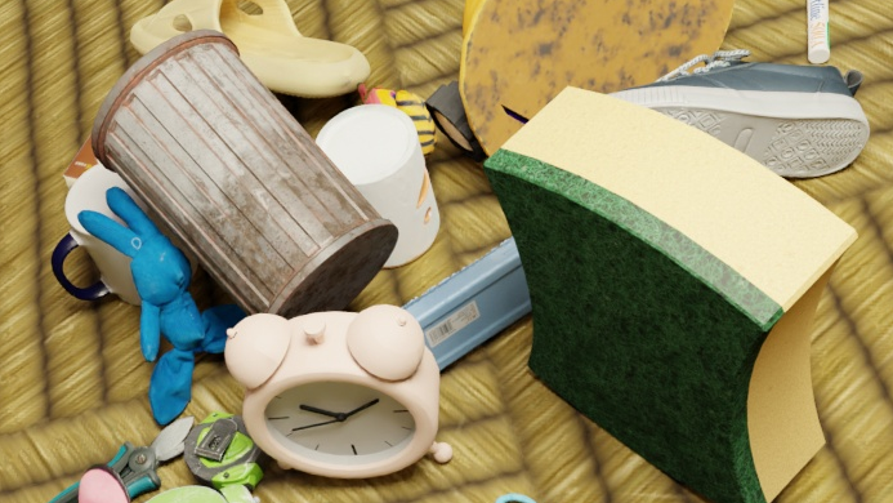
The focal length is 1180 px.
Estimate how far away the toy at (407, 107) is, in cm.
96.8
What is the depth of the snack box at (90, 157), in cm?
104.5
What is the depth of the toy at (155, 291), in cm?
88.9
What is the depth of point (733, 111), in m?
0.856
